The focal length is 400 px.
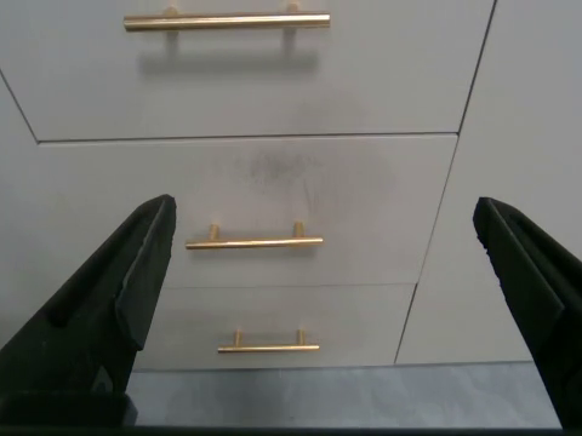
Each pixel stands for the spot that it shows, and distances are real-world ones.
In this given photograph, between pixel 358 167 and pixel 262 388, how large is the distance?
53.0 centimetres

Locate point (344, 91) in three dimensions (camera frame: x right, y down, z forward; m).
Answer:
(0.046, -0.109, 0.341)

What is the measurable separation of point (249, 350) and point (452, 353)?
0.351 m

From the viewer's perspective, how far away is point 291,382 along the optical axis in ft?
2.477

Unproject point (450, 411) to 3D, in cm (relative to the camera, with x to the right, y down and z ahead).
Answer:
(28.6, 34.8, 70.4)

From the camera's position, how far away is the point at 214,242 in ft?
1.433

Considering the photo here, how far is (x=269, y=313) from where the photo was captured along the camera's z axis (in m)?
0.569

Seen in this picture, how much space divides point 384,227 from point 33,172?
14.54 inches

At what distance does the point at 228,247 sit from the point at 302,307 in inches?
6.96

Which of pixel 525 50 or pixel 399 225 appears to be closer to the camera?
pixel 525 50

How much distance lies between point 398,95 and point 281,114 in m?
0.103

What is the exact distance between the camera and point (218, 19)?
276 millimetres

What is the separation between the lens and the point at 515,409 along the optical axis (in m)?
0.697

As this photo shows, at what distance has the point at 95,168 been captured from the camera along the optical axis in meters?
0.388

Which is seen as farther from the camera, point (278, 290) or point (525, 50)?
point (278, 290)

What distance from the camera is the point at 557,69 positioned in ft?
1.082

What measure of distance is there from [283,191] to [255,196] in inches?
1.17

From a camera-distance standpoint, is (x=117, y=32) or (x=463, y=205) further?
(x=463, y=205)

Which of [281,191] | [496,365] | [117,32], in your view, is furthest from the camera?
[496,365]

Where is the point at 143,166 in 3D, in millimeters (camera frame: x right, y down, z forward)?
(-143, -50, 387)

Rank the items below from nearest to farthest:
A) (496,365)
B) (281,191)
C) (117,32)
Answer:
(117,32)
(281,191)
(496,365)

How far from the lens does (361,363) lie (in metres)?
0.687

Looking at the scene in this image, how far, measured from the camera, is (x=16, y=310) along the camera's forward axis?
0.559 m
